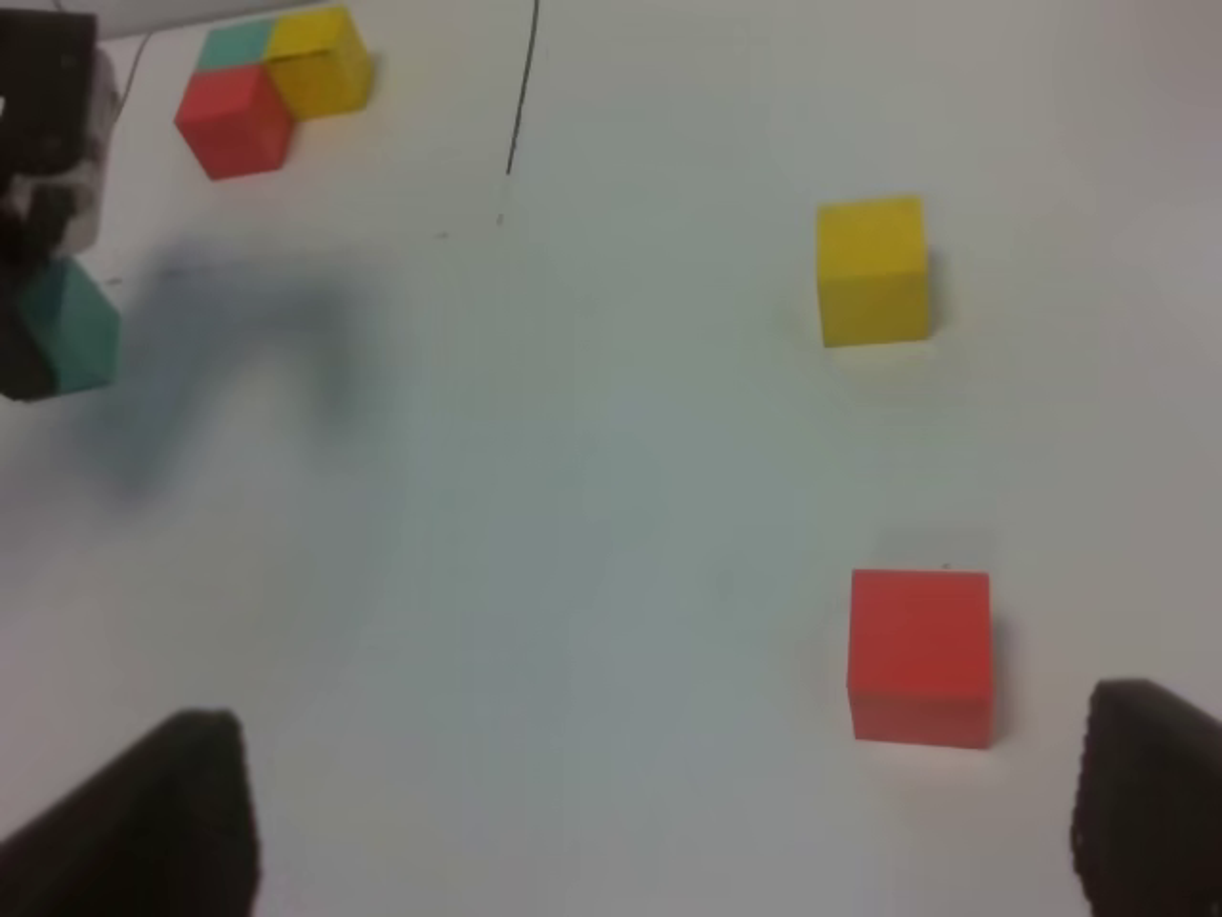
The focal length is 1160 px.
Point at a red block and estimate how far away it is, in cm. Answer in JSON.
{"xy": [921, 652], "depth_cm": 31.3}
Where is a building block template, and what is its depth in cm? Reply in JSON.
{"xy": [268, 79], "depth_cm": 55.0}
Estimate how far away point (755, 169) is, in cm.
49.3
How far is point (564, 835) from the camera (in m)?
0.34
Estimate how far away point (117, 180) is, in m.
0.57
